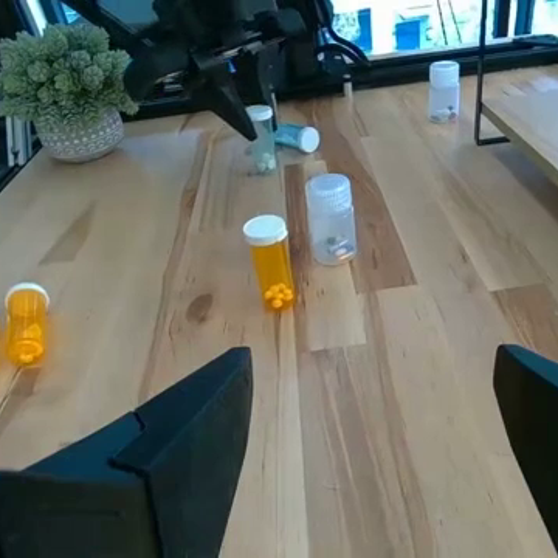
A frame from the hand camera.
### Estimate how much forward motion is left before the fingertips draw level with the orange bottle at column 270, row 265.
20.6 centimetres

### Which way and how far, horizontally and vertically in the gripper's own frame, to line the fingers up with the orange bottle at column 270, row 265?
5.1 centimetres left, 4.8 centimetres down

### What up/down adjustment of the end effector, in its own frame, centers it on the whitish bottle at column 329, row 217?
2.8 centimetres down

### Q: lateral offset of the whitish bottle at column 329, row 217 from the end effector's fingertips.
1.4 centimetres left

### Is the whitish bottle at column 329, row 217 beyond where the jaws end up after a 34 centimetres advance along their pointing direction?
no

